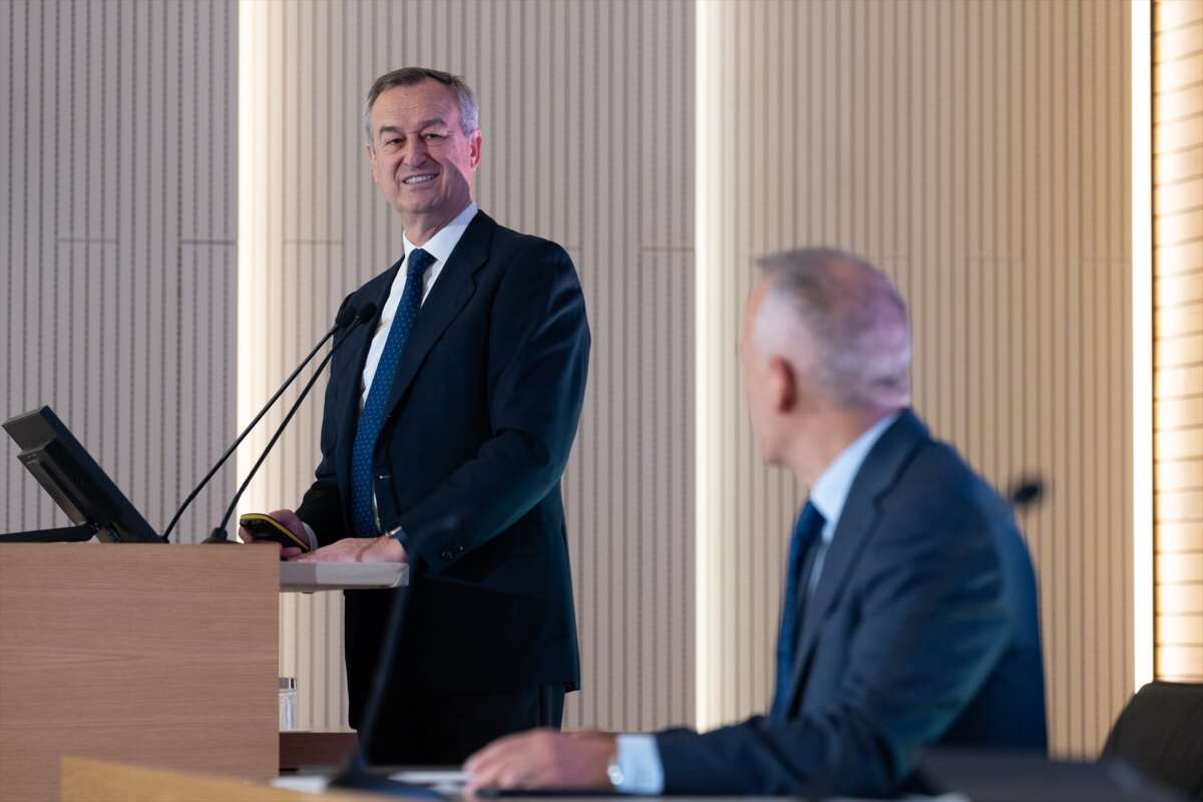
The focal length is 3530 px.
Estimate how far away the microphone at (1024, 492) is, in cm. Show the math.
Edges: (1007, 491), (1046, 491)
Actual size across the line of sight ≈ 3.3 cm
Apparent size = 1046 - 1007 = 39 px
Depth = focal length * actual size / apparent size = 3530 * 3.3 / 39 = 298.7 cm
